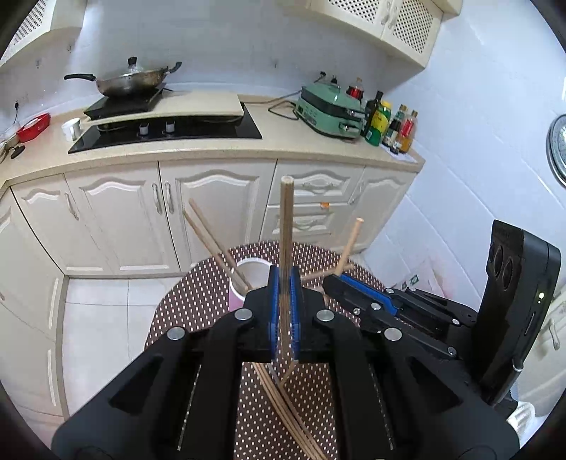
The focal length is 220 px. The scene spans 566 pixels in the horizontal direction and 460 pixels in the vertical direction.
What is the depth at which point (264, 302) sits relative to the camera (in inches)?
3.41

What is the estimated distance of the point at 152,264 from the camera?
91.5cm

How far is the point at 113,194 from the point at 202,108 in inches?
17.14

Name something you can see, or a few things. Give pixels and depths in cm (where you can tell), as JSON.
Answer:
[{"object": "chopstick", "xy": [286, 226]}, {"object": "cabinets", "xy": [233, 212], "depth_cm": 83.3}, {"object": "round polka-dot table", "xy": [198, 304], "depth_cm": 36.5}]

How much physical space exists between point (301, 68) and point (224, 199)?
0.823 metres

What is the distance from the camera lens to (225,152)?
632mm

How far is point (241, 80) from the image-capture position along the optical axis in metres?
0.946

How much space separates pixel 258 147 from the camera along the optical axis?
0.666 metres

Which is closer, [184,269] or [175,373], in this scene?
[175,373]

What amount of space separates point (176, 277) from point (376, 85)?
166.2 centimetres

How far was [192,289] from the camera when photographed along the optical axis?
384 millimetres

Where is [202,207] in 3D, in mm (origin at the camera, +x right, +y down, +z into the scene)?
(-301, -39, 770)

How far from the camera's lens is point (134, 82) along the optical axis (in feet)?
1.674

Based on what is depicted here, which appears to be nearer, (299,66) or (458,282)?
(458,282)

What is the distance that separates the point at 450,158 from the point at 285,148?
0.815 m

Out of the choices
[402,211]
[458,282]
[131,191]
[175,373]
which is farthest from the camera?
[402,211]

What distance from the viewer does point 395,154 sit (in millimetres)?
976

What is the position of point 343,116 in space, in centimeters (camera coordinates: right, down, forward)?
(24.1, -41.3, 79.8)
